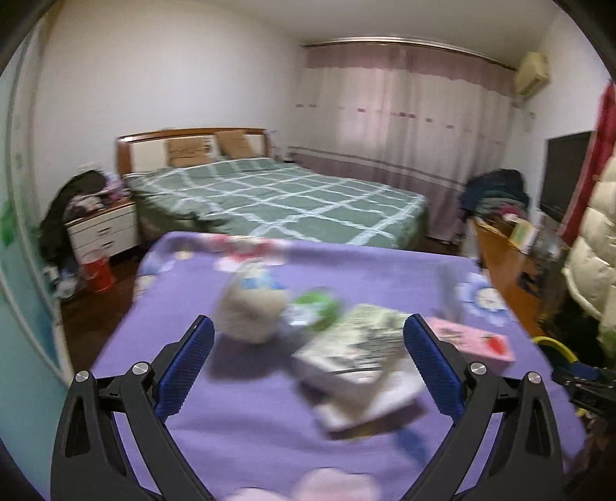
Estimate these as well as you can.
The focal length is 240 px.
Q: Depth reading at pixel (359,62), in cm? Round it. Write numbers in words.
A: Two hundred thirty-eight centimetres.
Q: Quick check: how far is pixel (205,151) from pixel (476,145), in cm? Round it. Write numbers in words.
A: Three hundred six centimetres.
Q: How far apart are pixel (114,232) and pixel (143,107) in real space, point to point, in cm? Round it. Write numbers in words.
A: One hundred nineteen centimetres.
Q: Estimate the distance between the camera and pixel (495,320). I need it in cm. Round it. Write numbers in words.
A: Twenty-nine centimetres.
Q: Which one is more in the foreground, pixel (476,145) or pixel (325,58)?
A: Pixel (476,145).
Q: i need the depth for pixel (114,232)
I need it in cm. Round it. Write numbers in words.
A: One hundred thirty-eight centimetres.
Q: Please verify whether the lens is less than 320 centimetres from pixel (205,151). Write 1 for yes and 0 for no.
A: 1
